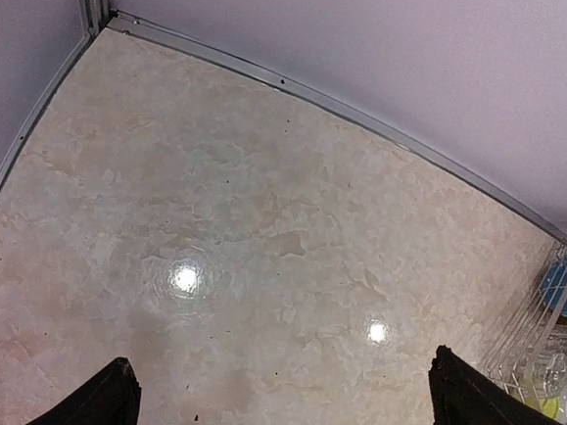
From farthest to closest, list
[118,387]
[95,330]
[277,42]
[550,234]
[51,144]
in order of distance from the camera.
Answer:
[550,234], [277,42], [51,144], [95,330], [118,387]

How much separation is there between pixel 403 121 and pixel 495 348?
0.384m

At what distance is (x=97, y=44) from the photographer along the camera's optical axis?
37.5 centimetres

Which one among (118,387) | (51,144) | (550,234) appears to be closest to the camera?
(118,387)

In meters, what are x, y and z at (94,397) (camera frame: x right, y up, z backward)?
(-0.047, -0.047, -0.070)

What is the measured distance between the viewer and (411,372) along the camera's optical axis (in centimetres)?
39.2

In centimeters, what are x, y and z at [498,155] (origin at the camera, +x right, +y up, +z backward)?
(34.6, 9.0, -47.7)

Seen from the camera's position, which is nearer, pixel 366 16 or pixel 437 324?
pixel 366 16

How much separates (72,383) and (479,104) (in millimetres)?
585

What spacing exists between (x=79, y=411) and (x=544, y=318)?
2.294 ft

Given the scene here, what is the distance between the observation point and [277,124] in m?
0.424

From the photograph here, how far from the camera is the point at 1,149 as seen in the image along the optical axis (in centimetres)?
32.0

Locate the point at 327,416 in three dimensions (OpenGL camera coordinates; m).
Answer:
(0.051, -0.233, -0.346)

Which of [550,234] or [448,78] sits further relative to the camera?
[550,234]

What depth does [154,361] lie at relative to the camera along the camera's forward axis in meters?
0.309

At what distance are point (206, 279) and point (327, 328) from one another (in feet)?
0.479

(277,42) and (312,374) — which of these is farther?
(277,42)

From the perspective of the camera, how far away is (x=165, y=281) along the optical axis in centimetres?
33.5

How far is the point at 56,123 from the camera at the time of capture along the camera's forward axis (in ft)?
1.100

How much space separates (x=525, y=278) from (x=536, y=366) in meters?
0.204

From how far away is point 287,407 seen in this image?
1.103 feet

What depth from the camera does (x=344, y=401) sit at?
0.357 m

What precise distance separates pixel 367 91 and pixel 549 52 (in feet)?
0.835
